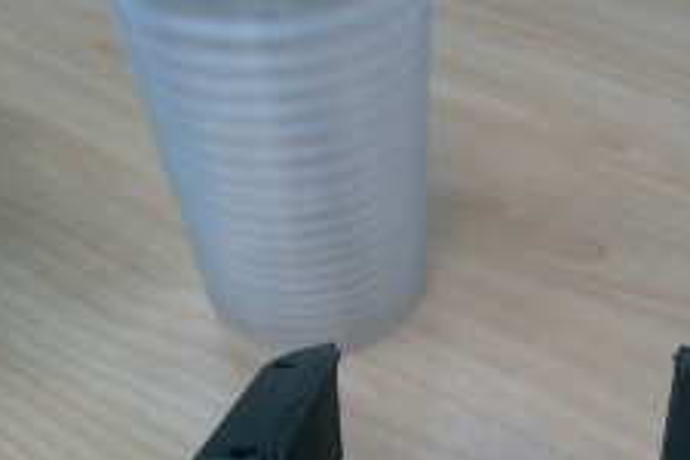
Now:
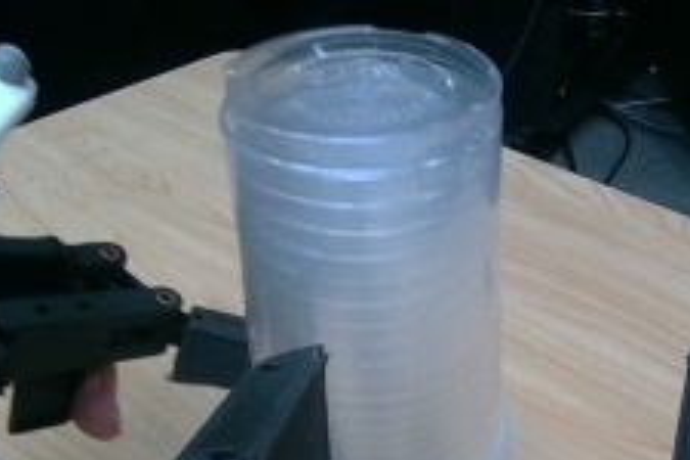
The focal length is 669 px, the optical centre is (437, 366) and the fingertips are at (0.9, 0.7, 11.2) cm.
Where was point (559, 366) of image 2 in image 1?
[499, 84]
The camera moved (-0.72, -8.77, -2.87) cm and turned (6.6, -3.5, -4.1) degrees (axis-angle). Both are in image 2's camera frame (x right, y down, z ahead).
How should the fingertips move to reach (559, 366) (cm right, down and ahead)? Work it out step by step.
Same point in image 1: (499, 84)
Lens distortion: small
Corrected for the turn = (499, 84) rotated by (-6.6, 3.5, 4.1) degrees = (554, 175)
Shift in y = 175 − 366 = -191 px
Pixels from centre = 175 − 366 = -191 px
Depth = (focal length × move down − pixels from centre × move ahead) / shift = (669 × (-8.77) − (-191) × (-2.87)) / (-191) = (-5867.13 − 548.17) / (-191) = -6415.3 / (-191) = 33.6 cm
Right of the camera = (x − centre x) × depth / focal length = (559 − 437) × 33.6 / 669 = 6.1 cm
Down from the camera = (y − centre y) × depth / focal length = (366 − 366) × 33.6 / 669 = 0.0 cm
Offset = (right, down, depth) − fingertips = (6.1, 0.0, 33.6) − (0.9, 0.7, 11.2) = (5.2, -0.7, 22.4) cm
Would the fingertips close on that exact spot? no
